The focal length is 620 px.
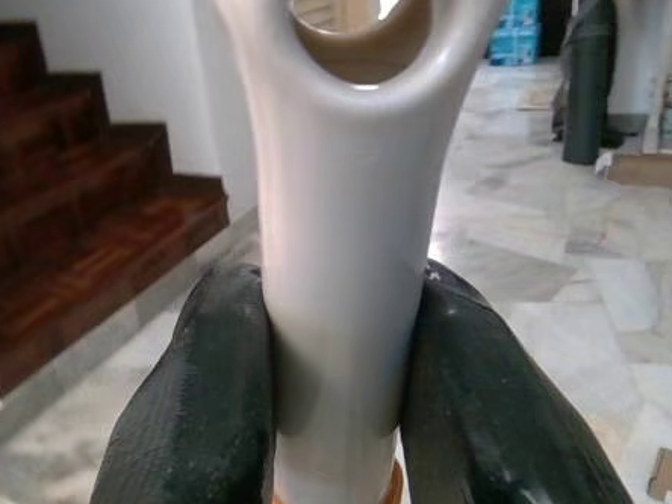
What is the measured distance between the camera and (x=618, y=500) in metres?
0.062

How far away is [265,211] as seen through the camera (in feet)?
0.229

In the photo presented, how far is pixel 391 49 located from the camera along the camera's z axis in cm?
6.8

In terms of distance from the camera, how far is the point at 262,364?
2.81 inches

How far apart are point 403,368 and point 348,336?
0.012m

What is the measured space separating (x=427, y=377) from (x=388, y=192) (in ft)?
0.081

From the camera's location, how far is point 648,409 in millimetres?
1145

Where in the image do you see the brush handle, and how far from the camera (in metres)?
(347, 267), 0.070 metres

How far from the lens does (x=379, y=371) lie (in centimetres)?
8.0

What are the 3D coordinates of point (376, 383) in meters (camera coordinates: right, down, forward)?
(0.005, 0.017, 0.082)

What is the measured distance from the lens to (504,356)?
0.072m

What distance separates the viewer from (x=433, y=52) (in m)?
0.061

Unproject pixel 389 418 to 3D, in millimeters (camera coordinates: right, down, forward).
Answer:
(7, 24, 88)

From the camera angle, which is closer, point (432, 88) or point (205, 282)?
point (432, 88)

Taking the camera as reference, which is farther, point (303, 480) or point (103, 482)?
point (303, 480)

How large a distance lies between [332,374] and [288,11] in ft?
0.145
